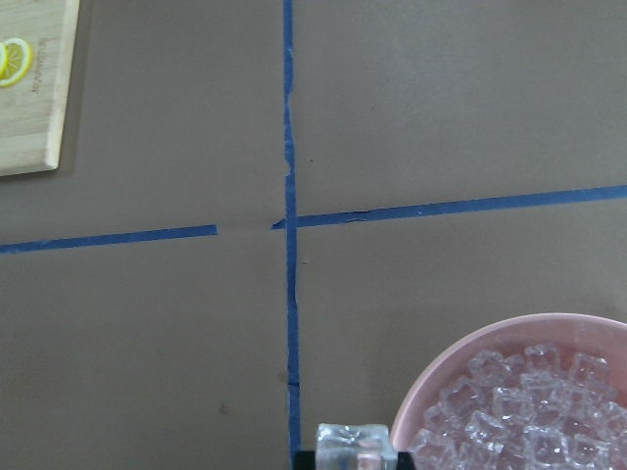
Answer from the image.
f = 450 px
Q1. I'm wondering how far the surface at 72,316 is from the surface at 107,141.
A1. ~0.184 m

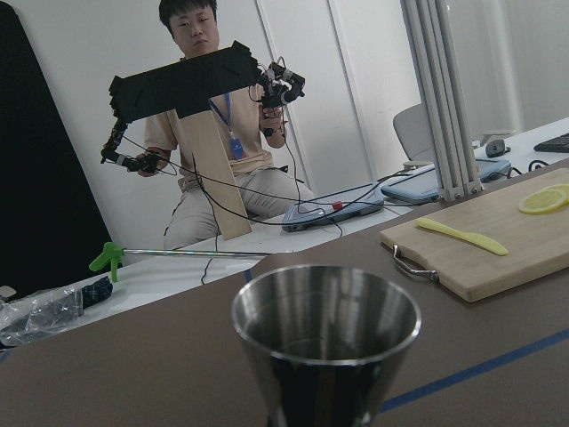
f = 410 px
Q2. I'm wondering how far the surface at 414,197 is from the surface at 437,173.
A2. ~0.359 m

